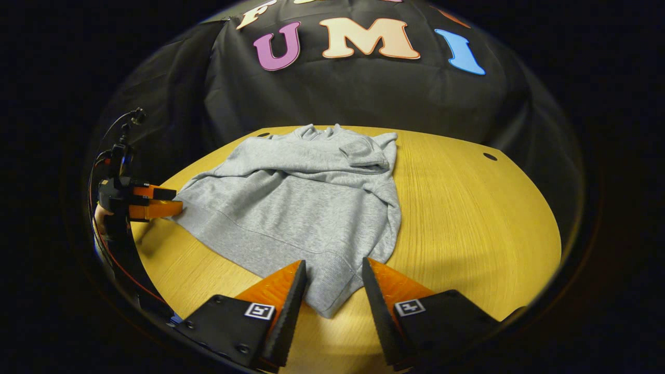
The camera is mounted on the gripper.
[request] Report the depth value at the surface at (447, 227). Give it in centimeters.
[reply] 18.1 cm
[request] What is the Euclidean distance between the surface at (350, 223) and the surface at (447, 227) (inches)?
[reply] 5.3 in
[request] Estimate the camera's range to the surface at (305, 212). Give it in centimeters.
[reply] 21.2 cm
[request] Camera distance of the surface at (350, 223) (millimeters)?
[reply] 182 mm
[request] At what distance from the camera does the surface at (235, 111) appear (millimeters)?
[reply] 696 mm
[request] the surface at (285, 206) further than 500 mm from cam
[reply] no
